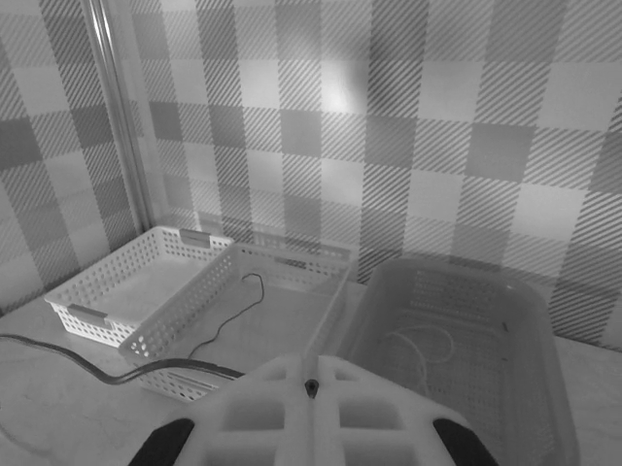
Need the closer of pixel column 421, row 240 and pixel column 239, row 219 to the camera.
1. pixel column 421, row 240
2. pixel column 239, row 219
1.
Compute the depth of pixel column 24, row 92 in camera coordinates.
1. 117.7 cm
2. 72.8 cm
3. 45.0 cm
2.
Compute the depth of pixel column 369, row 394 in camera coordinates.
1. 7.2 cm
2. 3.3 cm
1.
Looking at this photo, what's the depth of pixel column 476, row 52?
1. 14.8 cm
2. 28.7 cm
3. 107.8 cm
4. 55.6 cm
4.
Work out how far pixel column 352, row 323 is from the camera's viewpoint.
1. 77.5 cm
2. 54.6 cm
2.
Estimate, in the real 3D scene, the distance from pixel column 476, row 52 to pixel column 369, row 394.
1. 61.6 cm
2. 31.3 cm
1.
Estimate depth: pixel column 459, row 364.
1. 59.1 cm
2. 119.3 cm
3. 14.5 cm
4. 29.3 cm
1.
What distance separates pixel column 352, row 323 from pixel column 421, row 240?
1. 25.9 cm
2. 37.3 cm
1.
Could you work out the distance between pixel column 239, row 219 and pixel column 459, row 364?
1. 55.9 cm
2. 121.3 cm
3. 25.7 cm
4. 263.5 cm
1.
